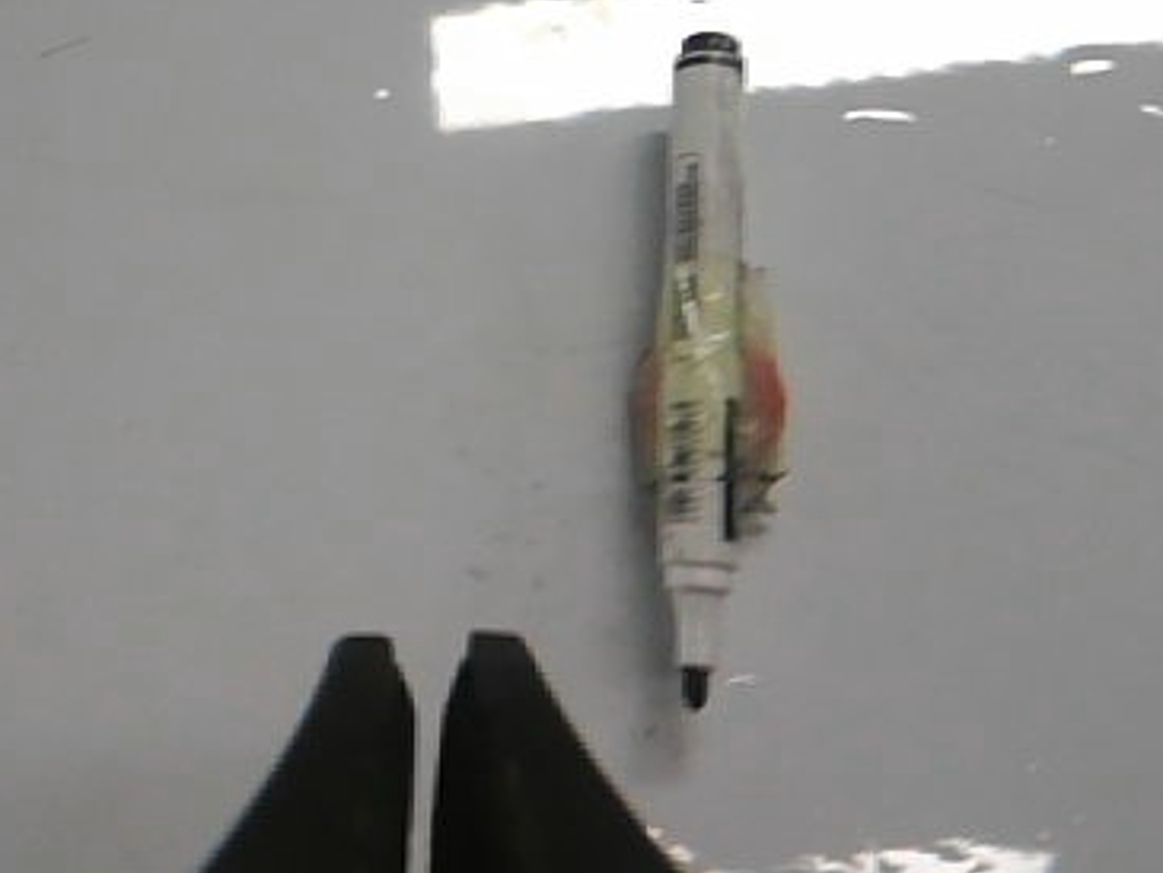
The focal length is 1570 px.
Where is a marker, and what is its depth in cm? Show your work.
Pixel: (712, 396)
Opposite edges: (710, 33), (710, 677)
Apparent span = 677 - 33 = 644 px
Actual span ~ 12.7 cm
Depth = focal length * actual span / apparent span = 1570 * 12.7 / 644 = 31.0 cm
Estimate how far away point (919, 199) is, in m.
0.338
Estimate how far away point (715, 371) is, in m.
0.301
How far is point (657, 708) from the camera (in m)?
0.306
